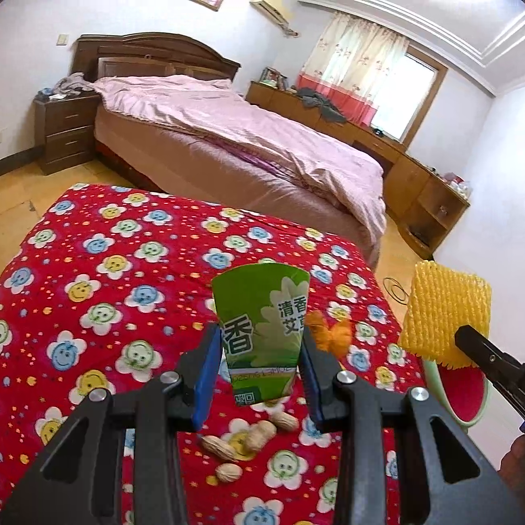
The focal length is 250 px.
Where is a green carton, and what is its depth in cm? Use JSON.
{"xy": [261, 301], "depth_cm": 10.7}
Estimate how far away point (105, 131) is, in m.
1.191
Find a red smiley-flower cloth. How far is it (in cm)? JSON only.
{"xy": [103, 296], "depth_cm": 21.8}
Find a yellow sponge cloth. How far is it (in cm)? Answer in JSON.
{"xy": [447, 299], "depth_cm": 15.3}
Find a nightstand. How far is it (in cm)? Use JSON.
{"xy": [70, 141], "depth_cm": 112.0}
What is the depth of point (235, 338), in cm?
10.7
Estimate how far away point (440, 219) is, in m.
2.123
